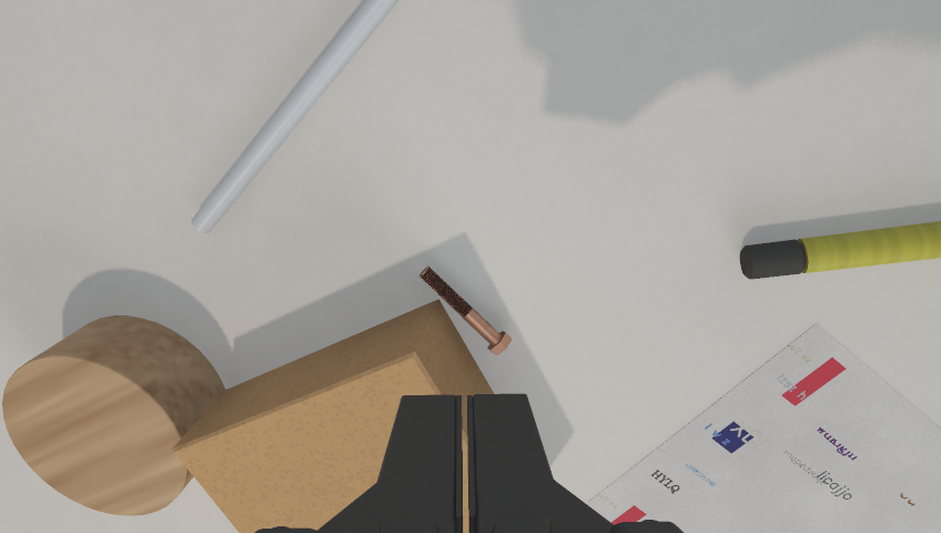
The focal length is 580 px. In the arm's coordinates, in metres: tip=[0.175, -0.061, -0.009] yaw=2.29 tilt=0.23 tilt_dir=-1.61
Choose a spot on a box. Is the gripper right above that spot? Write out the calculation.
Box: at (325, 422)
Spot straight below the gripper: (504, 268)
Error right in the image ≈ -0.040 m
Error up in the image ≈ -0.031 m
Image right, in the arm's axes = (cos(yaw), sin(yaw)) = (cos(2.29), sin(2.29)) = (-0.659, 0.752)
Image up, in the arm's axes = (-sin(yaw), cos(yaw)) = (-0.752, -0.659)
Move = error right × image right + error up × image up = -0.040 × (-0.659, 0.752) + (-0.031) × (-0.752, -0.659) = (0.050, -0.010) m
Goal = tip + move = (0.175, -0.061) + (0.050, -0.010) = (0.225, -0.071) m
Distance to move = √(0.050² + (-0.010)²) = 0.051 m
Lined up (within 0.02 m)? 0.051 ≥ 0.02, so no
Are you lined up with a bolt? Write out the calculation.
Bolt: at (467, 312)
Spot straight below the gripper: (504, 268)
Error right in the image ≈ -0.008 m
Error up in the image ≈ -0.011 m
Image right, in the arm's axes = (cos(yaw), sin(yaw)) = (cos(2.29), sin(2.29)) = (-0.659, 0.752)
Image up, in the arm's axes = (-sin(yaw), cos(yaw)) = (-0.752, -0.659)
Move = error right × image right + error up × image up = -0.008 × (-0.659, 0.752) + (-0.011) × (-0.752, -0.659) = (0.014, 0.001) m
Goal = tip + move = (0.175, -0.061) + (0.014, 0.001) = (0.189, -0.060) m
Distance to move = √(0.014² + 0.001²) = 0.014 m
Lined up (within 0.02 m)? 0.014 < 0.02, so yes
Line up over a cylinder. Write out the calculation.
Cylinder: at (111, 413)
Spot straight below the gripper: (504, 268)
Error right in the image ≈ -0.106 m
Error up in the image ≈ -0.039 m
Image right, in the arm's axes = (cos(yaw), sin(yaw)) = (cos(2.29), sin(2.29)) = (-0.659, 0.752)
Image up, in the arm's axes = (-sin(yaw), cos(yaw)) = (-0.752, -0.659)
Move = error right × image right + error up × image up = -0.106 × (-0.659, 0.752) + (-0.039) × (-0.752, -0.659) = (0.099, -0.054) m
Goal = tip + move = (0.175, -0.061) + (0.099, -0.054) = (0.274, -0.115) m
Distance to move = √(0.099² + (-0.054)²) = 0.113 m
Lined up already (within 0.02 m)? 0.113 ≥ 0.02, so no
